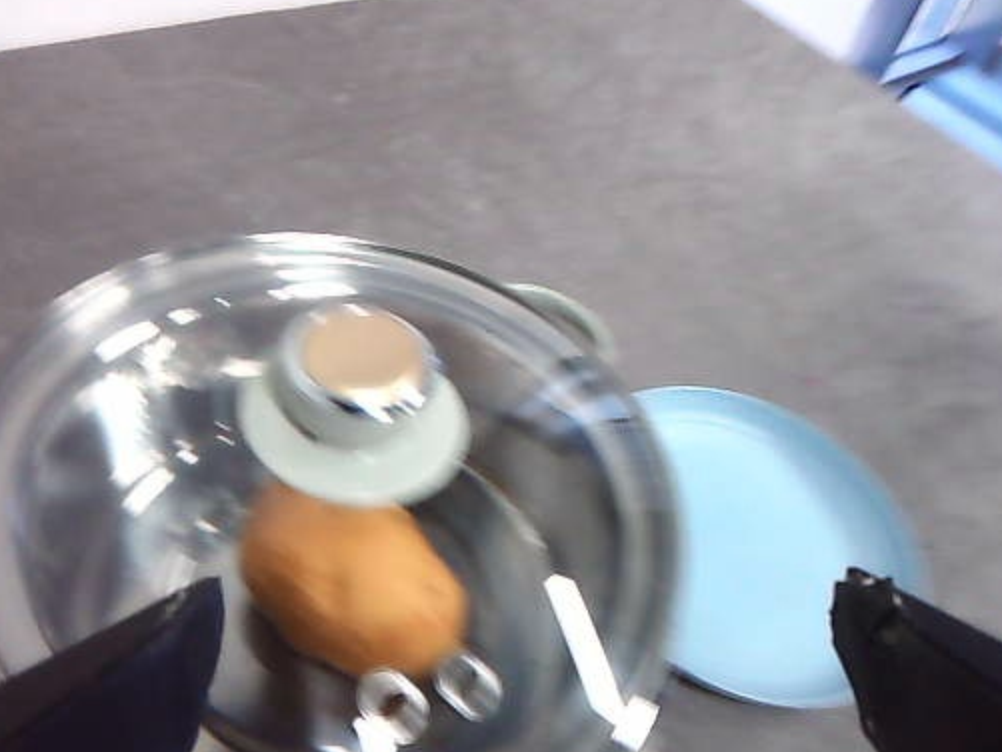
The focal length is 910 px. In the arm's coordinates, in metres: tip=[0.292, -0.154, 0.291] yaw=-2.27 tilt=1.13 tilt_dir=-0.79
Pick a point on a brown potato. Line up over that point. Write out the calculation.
Brown potato: at (353, 581)
Going straight down, the gripper lands: below the picture
Error right in the picture ~ -0.033 m
Error up in the picture ~ 0.116 m
Picture right, in the arm's axes = (cos(yaw), sin(yaw)) = (cos(-2.27), sin(-2.27)) = (-0.644, -0.765)
Picture up, in the arm's axes = (-sin(yaw), cos(yaw)) = (0.765, -0.644)
Move = error right * picture right + error up * picture up = -0.033 * (-0.644, -0.765) + 0.116 * (0.765, -0.644) = (0.110, -0.049) m
Target = tip + move = (0.292, -0.154) + (0.110, -0.049) = (0.402, -0.203) m
Length of the move = sqrt(0.110**2 + (-0.049)**2) = 0.120 m
Already lined up (within 0.02 m)? 0.120 >= 0.02, so no
